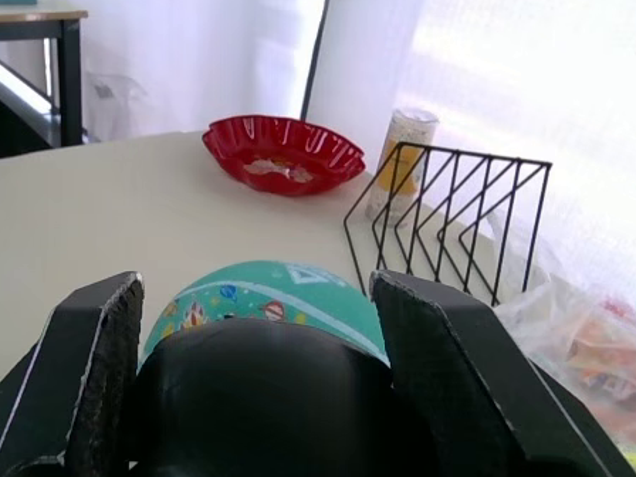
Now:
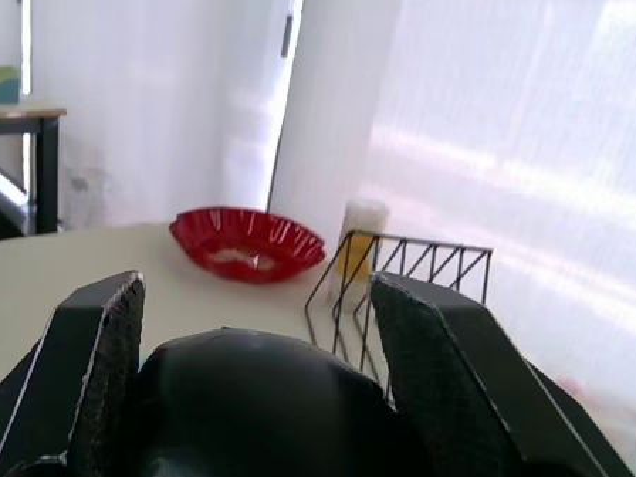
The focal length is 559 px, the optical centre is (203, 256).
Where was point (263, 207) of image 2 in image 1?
[298, 115]
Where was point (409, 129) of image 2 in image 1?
[463, 28]
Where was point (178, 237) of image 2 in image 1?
[211, 148]
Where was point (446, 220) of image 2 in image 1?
[497, 129]
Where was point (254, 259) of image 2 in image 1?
[290, 170]
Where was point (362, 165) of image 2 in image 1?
[408, 68]
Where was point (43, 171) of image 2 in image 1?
[65, 77]
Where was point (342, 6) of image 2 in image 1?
out of view
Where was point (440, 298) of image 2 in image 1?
on the gripper
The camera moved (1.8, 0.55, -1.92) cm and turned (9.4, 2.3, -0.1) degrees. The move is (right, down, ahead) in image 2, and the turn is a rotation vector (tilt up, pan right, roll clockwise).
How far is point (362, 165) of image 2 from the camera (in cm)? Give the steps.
Match in image 1: (408, 68)
Lens distortion: small
Corrected for the turn = (408, 68) rotated by (-9.4, -2.3, 0.1) degrees = (376, 168)
Parallax in x = 376 - 362 = 14 px
Pixels from centre = 376 - 203 = 173 px
Depth = (focal length * move right - pixels from centre * move ahead) / parallax = (559 * 1.8 - 173 * (-1.92)) / 14 = (1006.2 - (-332.16)) / 14 = 1338.36 / 14 = 95.6 cm
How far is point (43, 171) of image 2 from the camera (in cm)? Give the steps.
Match in image 1: (65, 77)
Lens distortion: small
Corrected for the turn = (65, 77) rotated by (-9.4, -2.3, 0.1) degrees = (47, 172)
Parallax in x = 47 - 43 = 4 px, too small to triangulate
Depth by eye ≈ 164.1 cm
